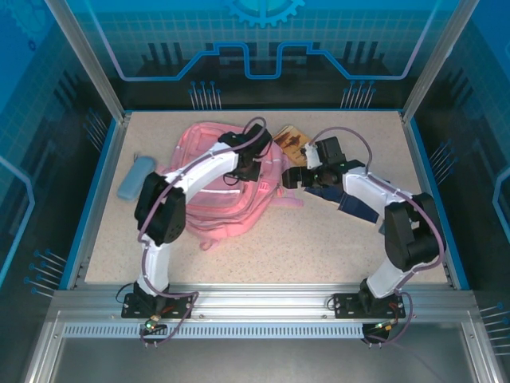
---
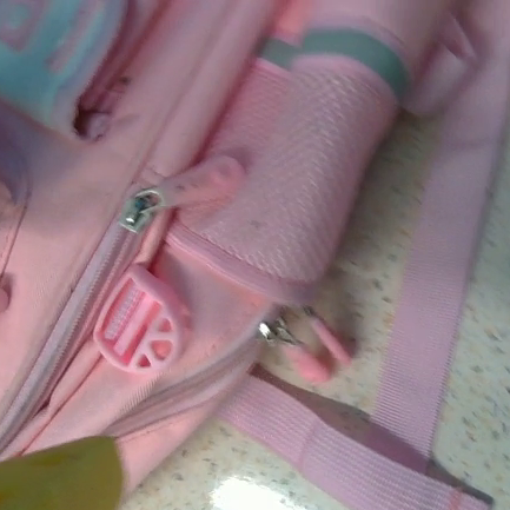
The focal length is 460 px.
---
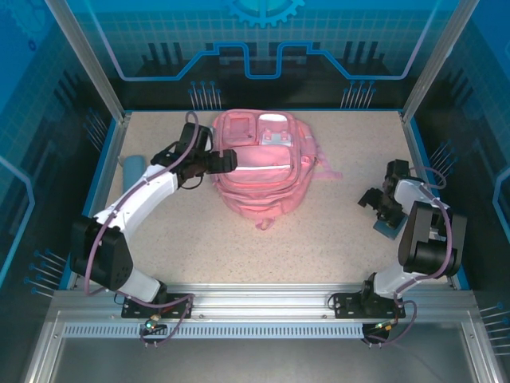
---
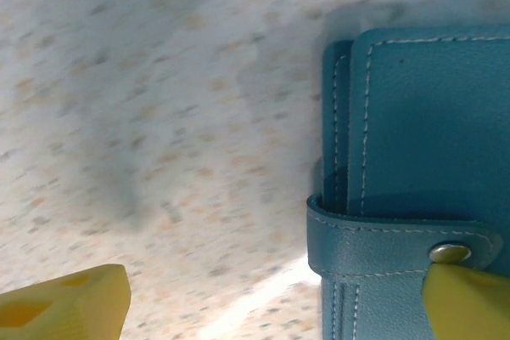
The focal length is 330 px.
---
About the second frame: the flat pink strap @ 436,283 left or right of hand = right
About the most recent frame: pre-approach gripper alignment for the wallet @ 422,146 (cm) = right by 3.6; up by 3.8
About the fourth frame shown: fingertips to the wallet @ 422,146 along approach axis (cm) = 0.7
